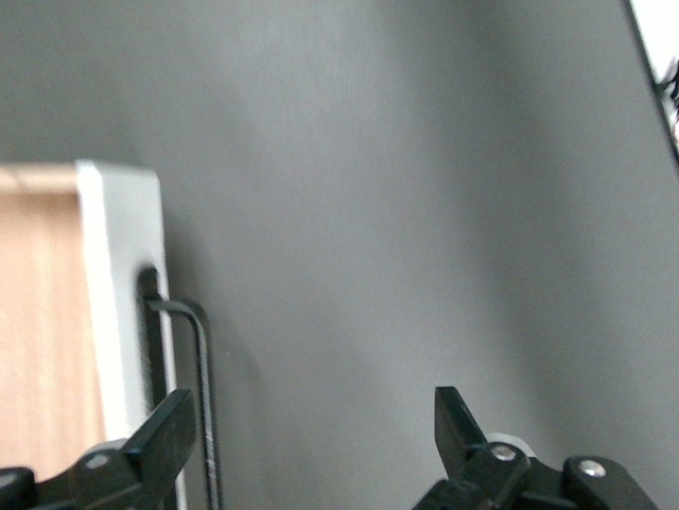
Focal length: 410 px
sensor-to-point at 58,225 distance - 256 mm
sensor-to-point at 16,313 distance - 260 mm
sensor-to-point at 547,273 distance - 395 mm
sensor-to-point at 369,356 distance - 400 mm
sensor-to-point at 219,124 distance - 360 mm
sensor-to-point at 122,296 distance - 211 mm
